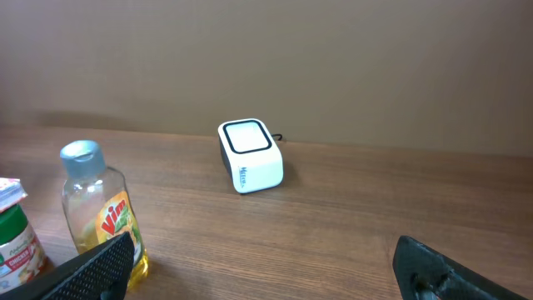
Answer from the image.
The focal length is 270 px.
Need the left-right offset of the white box-shaped scanner located at (252, 159) wrt the fingertips. Measure in cm.
2.0 to the left
How far are the gripper fingertips from the bottle located at (97, 204)? Measure in cm. Digits only.
21.4
Work out how far the white box-shaped scanner located at (252, 159) is from the camera's viewpoint. Measure in cm. Digits only.
43.9
